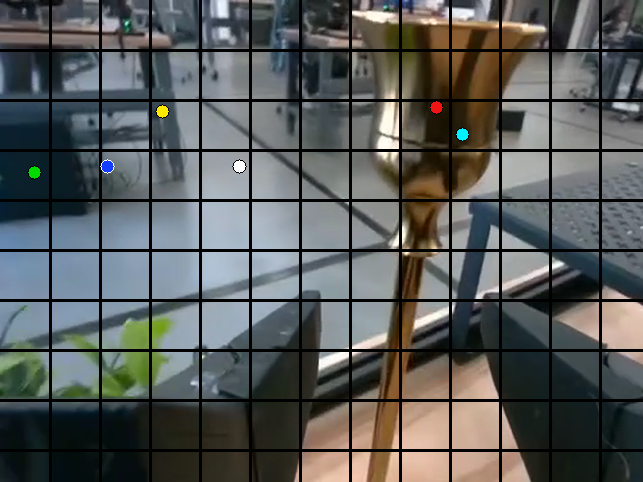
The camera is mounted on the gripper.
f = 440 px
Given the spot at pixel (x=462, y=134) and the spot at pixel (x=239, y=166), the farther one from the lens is the spot at pixel (x=239, y=166).
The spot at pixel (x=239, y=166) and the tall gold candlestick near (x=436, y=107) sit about 10.5 ft from each other.
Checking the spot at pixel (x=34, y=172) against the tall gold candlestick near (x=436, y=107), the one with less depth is the tall gold candlestick near (x=436, y=107).
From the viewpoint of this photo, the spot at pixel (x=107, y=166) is 10.0 ft away.
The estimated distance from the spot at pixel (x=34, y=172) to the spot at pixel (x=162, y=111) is 2.8 ft.
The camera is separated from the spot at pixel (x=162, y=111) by 9.3 ft.
